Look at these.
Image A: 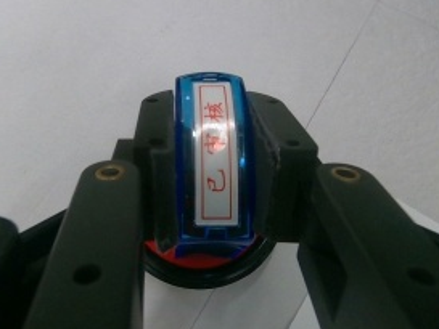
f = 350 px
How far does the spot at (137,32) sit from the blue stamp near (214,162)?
~112mm
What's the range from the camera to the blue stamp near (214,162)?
~93mm
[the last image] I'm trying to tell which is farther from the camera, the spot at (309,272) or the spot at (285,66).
The spot at (285,66)
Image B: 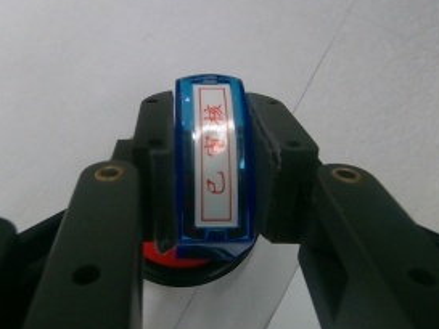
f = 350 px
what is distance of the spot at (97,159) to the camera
~155mm
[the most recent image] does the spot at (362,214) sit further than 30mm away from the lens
Yes
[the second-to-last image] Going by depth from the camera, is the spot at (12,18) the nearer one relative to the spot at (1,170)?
No
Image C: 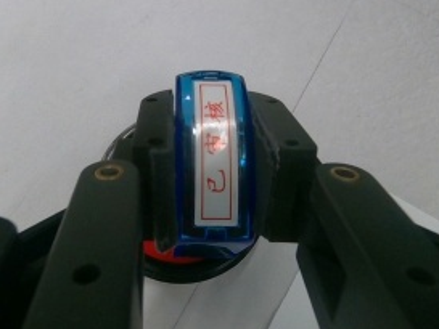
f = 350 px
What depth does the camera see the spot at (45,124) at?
~149mm
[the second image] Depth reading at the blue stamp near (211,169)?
~92mm
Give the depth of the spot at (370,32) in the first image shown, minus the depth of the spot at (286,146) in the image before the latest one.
106mm
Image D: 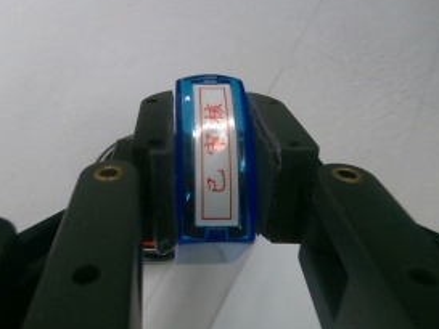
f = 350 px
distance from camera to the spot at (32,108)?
~194mm
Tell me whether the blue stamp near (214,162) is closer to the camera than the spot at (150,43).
Yes
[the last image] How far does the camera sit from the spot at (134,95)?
~209mm
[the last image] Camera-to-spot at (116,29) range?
~229mm
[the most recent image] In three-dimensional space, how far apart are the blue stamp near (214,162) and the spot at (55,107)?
~151mm
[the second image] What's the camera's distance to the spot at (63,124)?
~158mm
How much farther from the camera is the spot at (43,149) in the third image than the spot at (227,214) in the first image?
52mm
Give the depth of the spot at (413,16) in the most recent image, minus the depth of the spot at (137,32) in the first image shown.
111mm
